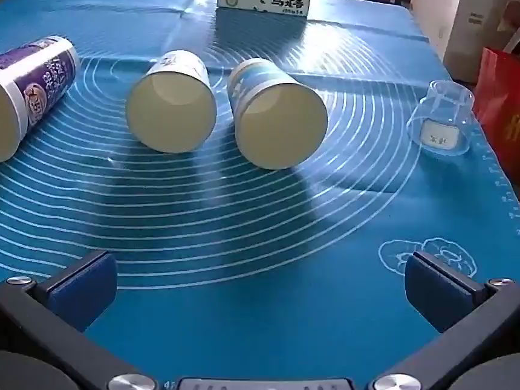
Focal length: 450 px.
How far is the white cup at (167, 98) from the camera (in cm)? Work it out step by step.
Physical span ≈ 6.7 cm
Opposite edges: (143, 76), (208, 135)
Span in pixels = sqrt((208 - 143)^2 + (135 - 76)^2) = 88 px
Depth = focal length * physical span / span in pixels = 450 * 6.7 / 88 = 34.3 cm
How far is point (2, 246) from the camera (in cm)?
25.7
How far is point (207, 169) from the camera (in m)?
0.343
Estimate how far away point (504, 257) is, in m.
0.291
